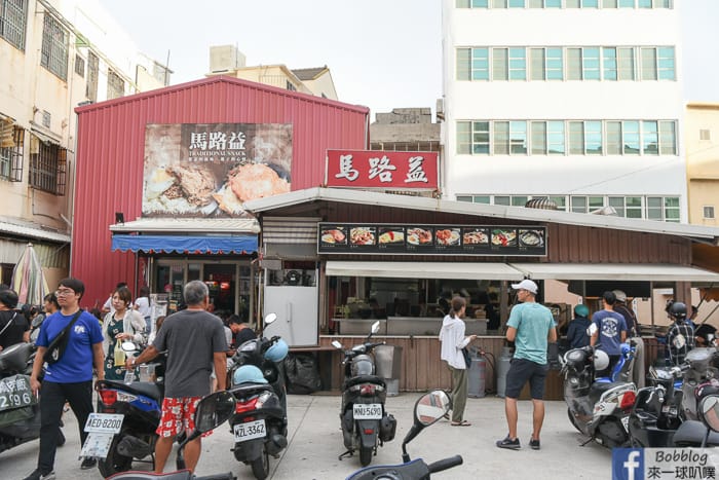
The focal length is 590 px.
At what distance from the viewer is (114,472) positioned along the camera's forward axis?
5.36m

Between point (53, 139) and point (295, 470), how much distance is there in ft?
48.3

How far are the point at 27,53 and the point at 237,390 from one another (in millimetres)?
14459

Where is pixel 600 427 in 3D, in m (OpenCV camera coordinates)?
(2.55, 1.98, 6.30)

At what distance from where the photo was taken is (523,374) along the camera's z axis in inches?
262

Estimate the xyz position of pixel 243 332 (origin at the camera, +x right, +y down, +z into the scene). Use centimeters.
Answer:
(-152, 121, 779)

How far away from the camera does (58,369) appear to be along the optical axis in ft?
17.4

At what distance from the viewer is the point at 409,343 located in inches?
408

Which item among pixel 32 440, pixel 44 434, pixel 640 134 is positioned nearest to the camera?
pixel 44 434

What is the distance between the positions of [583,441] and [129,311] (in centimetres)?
569

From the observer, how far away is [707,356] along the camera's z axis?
615cm

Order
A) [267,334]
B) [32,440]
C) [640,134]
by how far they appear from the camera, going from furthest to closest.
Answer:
1. [640,134]
2. [267,334]
3. [32,440]

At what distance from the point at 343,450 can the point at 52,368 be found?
3104 mm

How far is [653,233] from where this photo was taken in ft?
36.0

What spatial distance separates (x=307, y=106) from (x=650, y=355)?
10413 mm

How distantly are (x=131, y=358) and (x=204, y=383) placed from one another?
2.03 m

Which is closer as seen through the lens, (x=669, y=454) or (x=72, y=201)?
(x=669, y=454)

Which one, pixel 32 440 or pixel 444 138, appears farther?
pixel 444 138

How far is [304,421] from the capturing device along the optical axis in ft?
26.2

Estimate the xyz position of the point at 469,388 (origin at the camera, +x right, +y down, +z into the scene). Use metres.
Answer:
(1.86, 2.50, 10.03)

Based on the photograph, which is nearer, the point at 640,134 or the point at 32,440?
the point at 32,440

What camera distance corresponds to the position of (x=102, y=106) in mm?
16141

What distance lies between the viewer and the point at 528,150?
22.4 metres
